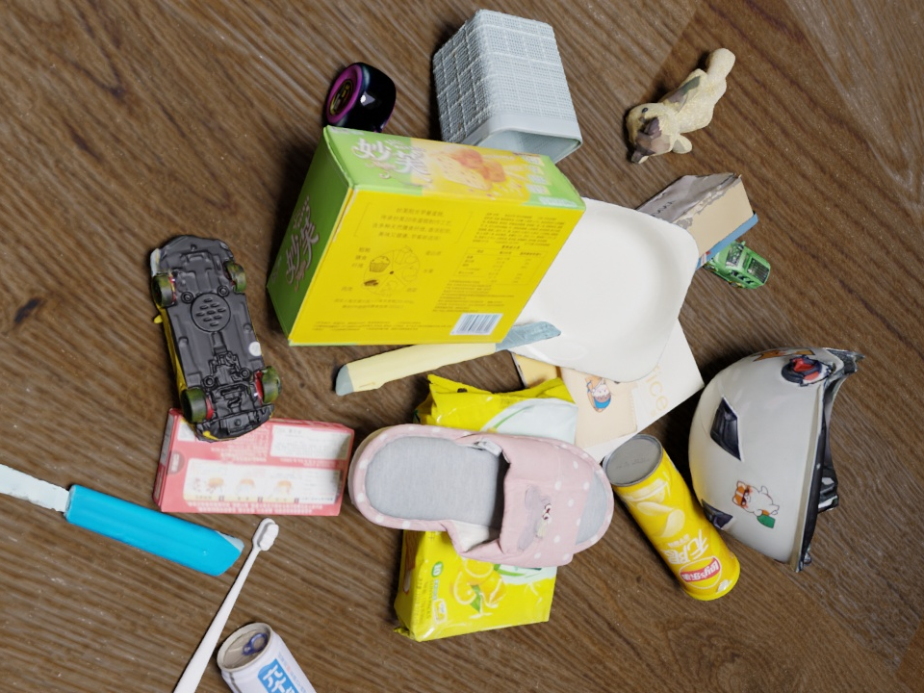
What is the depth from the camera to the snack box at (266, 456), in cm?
70.6
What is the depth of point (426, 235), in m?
0.655
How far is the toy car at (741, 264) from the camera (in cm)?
98.8
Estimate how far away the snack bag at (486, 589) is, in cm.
81.2
